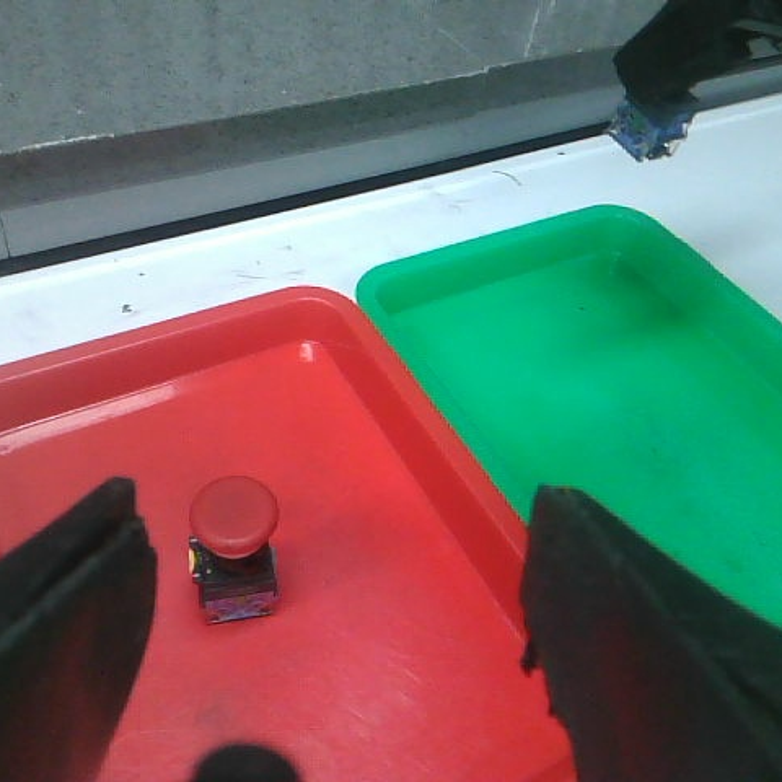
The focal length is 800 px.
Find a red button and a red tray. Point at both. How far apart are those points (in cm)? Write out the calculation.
Red button: at (235, 512), depth ≈ 34.2 cm
Red tray: at (378, 675), depth ≈ 37.6 cm
Difference in the image plane ≈ 10.4 cm
Depth difference = 37.6 − 34.2 = 3.4 cm
Distance = √(difference in the image plane² + depth difference²) = √(10.4² + 3.4²) = 10.9 cm
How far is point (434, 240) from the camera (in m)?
0.622
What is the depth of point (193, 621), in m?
0.385
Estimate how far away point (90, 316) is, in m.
0.529
